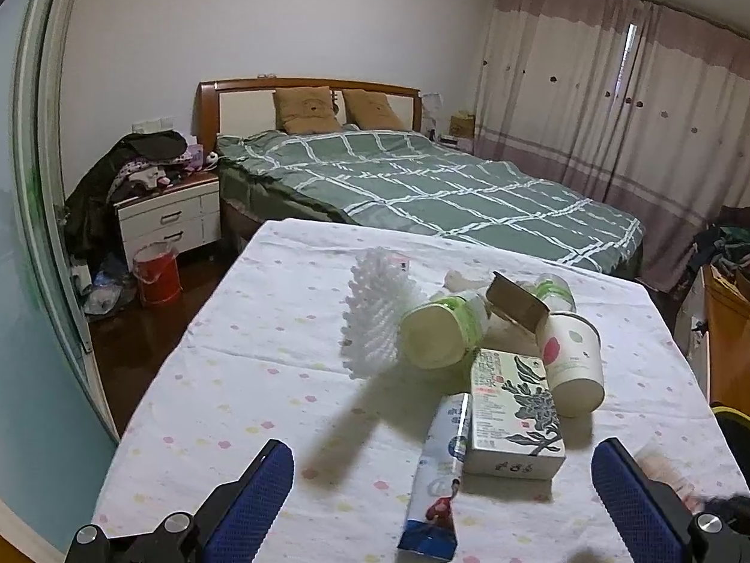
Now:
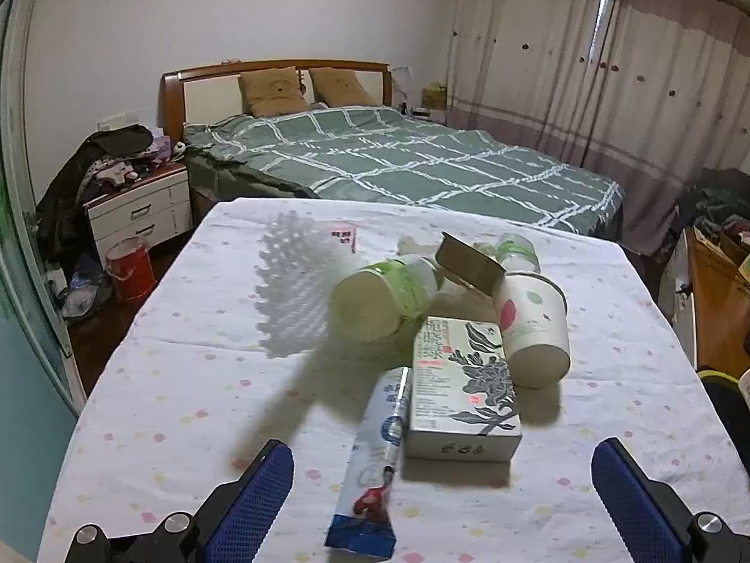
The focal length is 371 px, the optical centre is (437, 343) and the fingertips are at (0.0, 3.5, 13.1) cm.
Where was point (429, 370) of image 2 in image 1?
[486, 397]
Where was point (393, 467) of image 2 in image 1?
[459, 480]
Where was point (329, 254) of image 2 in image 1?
[401, 287]
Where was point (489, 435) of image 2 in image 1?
[538, 455]
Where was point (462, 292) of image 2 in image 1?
[505, 327]
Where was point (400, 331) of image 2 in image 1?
[462, 361]
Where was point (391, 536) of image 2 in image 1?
[454, 540]
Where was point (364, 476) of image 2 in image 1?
[435, 487]
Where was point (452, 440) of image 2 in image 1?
[507, 459]
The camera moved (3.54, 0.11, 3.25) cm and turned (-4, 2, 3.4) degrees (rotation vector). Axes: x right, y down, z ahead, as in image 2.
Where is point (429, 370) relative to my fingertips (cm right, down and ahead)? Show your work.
Match in image 1: (486, 397)
Lens distortion: small
Corrected for the turn = (486, 397) rotated by (4, -2, -3.4) degrees = (475, 368)
Parallax in x = 475 - 429 = 46 px
Pixels from centre = 475 - 437 = 38 px
Depth = (focal length · move right - pixels from centre · move ahead) / parallax = (371 · 3.54 - 38 · 3.25) / 46 = (1313.34 - 123.5) / 46 = 1189.84 / 46 = 25.9 cm
Right of the camera = (x - centre x) · depth / focal length = (429 - 437) · 25.9 / 371 = -0.6 cm
Down from the camera = (y - centre y) · depth / focal length = (370 - 343) · 25.9 / 371 = 1.9 cm
Offset = (right, down, depth) - fingertips = (-0.6, 1.9, 25.9) - (0.0, 3.5, 13.1) = (-0.6, -1.6, 12.8) cm
Would the fingertips close on that exact spot? no
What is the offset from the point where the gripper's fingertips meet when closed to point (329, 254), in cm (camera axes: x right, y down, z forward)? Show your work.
Match in image 1: (401, 287)
Lens distortion: too large to triangulate
Estimated depth ≈ 24.4 cm
Right of the camera ≈ -7.5 cm
Down from the camera ≈ -6.2 cm
Offset = (right, down, depth) - fingertips = (-7.5, -6.2, 24.4) - (0.0, 3.5, 13.1) = (-7.5, -9.7, 11.3) cm
Would the fingertips close on that exact spot? no
